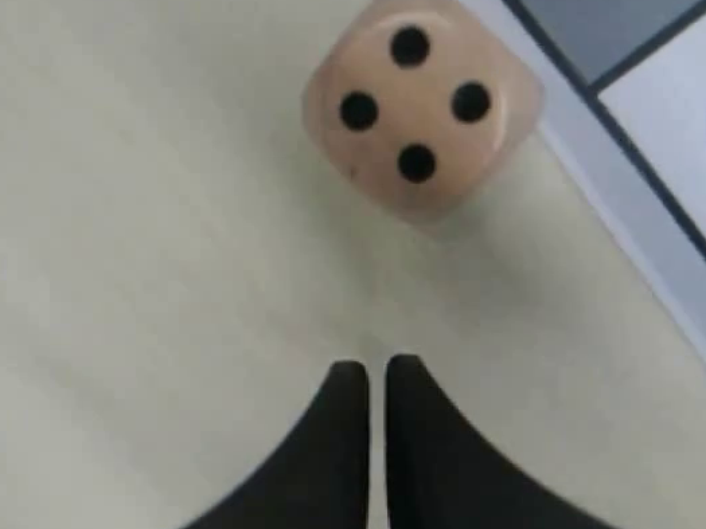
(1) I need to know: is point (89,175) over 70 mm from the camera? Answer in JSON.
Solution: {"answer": true}
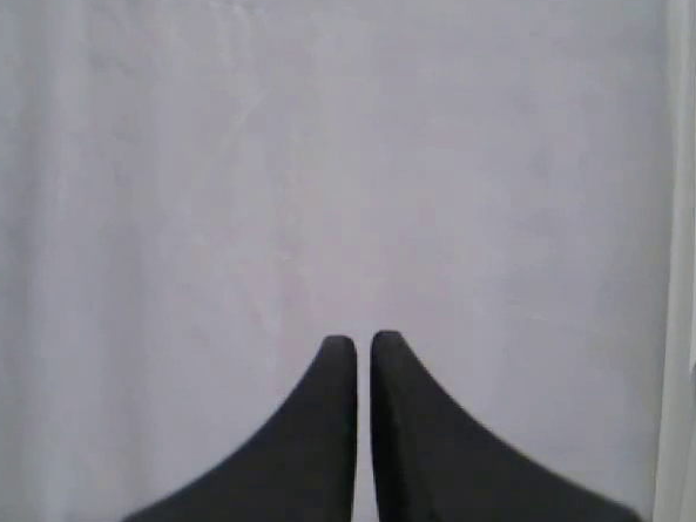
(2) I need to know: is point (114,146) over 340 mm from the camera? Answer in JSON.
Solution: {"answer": true}
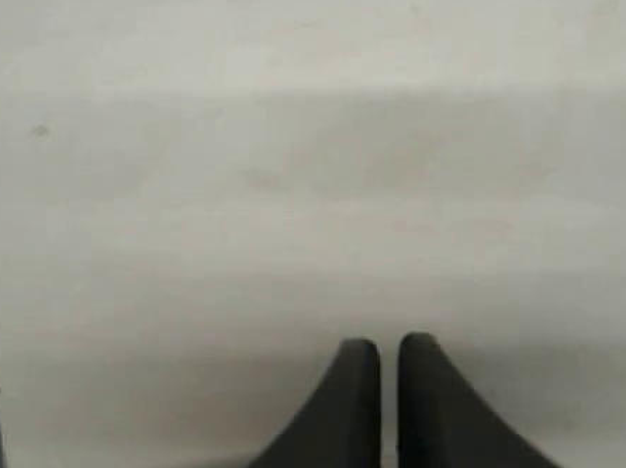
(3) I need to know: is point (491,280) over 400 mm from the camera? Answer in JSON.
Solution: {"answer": false}
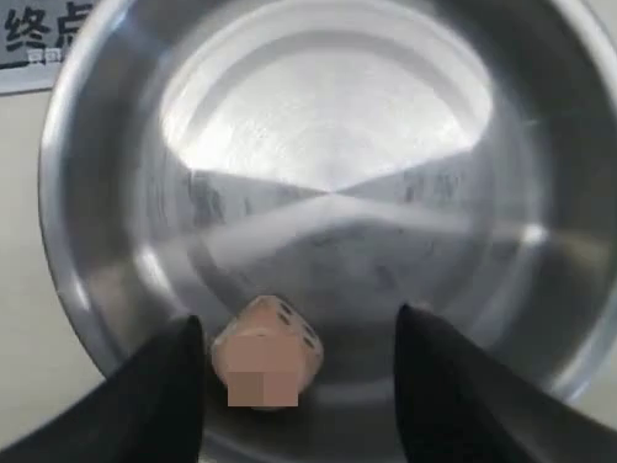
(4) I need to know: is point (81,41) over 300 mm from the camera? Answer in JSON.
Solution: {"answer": false}
